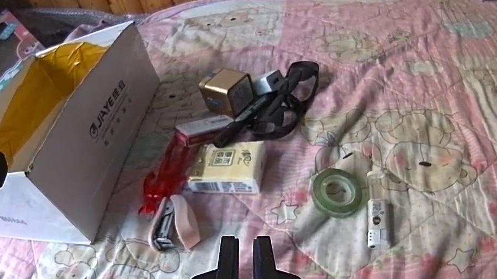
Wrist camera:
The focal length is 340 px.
Q1. From the camera's view, to catch the green tape roll before it topples sideways into the stapler, put the support on its right or left side?
A1. left

Q2. If this image were projected onto a see-through screen, is the green tape roll on the right or left for viewers behind the screen?
A2. left

Q3. If the open white cardboard box at column 99, row 137 were pushed sideways toward the image's middle, would it go right or left?
A3. right

